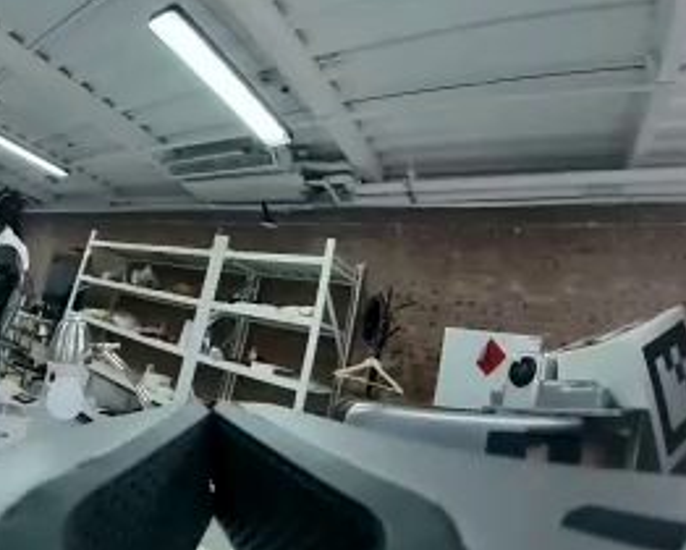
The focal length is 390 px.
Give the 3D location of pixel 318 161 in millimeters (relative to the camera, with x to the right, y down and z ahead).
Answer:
(-185, -981, 3386)

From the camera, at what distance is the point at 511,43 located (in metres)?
1.98

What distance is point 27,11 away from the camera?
1688 mm

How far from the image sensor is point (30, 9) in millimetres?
1679

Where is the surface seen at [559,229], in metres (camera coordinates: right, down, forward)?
(1.593, -0.286, 2.948)

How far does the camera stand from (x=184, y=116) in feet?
9.90

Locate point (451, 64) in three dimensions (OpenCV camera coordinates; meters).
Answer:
(0.699, -1.188, 2.203)

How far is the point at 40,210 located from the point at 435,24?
655.2 cm

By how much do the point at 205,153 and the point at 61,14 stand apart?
69.95 inches

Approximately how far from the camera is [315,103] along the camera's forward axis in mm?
2414

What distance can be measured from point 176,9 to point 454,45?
4.969 feet

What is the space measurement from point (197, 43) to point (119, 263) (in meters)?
3.54

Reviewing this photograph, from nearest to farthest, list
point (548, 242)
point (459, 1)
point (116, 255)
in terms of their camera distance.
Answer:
1. point (459, 1)
2. point (548, 242)
3. point (116, 255)

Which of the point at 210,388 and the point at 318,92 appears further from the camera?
the point at 210,388

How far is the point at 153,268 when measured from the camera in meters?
4.02

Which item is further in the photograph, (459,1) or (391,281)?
(391,281)

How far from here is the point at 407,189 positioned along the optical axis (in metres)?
3.04

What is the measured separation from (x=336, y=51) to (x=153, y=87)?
1534 mm

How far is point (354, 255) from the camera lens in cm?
348.2

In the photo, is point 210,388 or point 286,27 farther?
point 210,388

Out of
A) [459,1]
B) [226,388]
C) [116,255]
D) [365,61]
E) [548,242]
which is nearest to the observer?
[459,1]

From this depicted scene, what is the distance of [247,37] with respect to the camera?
207.3 centimetres

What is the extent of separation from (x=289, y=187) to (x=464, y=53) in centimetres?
183.5
